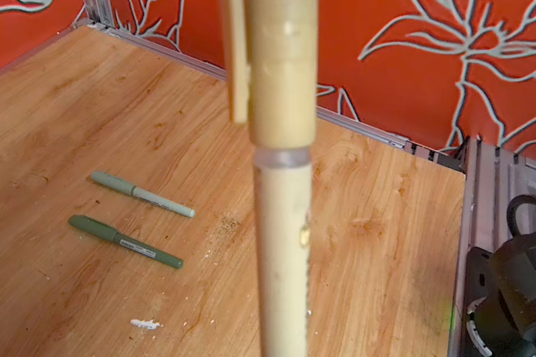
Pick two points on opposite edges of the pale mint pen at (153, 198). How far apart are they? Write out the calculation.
Actual span ≈ 14.3 cm
Edge pixels: (91, 174), (194, 215)
Span in pixels = sqrt((194 - 91)^2 + (215 - 174)^2) = 111 px
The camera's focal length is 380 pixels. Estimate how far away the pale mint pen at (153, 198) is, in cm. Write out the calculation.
Distance = focal length * actual span / span in pixels = 380 * 14.3 / 111 = 49.0 cm
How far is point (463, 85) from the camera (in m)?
0.588
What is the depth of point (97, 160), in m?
0.511
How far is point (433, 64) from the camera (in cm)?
58.8
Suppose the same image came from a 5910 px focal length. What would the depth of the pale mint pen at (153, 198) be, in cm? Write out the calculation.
Distance = focal length * actual span / span in pixels = 5910 * 14.3 / 111 = 761.4 cm
